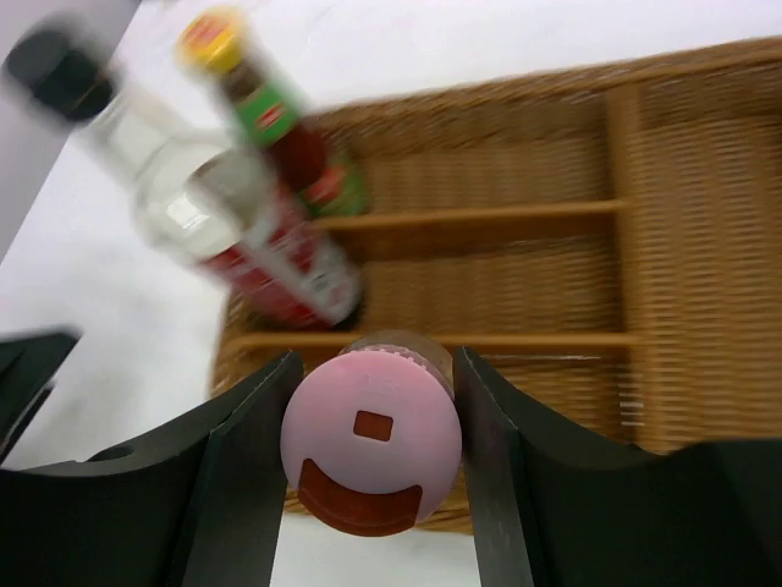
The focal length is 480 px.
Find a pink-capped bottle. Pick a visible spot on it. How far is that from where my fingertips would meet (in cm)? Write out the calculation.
Where the fingertips would meet: at (377, 360), depth ≈ 14.9 cm
Pink-capped bottle: at (370, 443), depth ≈ 11.0 cm
Forward = object depth - fingertip depth = 11.0 - 14.9 = -3.9 cm
Right of the fingertips ≈ 0.0 cm
Down from the fingertips ≈ 1.4 cm
Distance = sqrt(forward^2 + right^2 + down^2) = sqrt((-3.9)^2 + 0.0^2 + 1.4^2) = 4.1 cm
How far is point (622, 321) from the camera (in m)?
0.31
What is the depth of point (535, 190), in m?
0.36
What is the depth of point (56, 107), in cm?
17.5
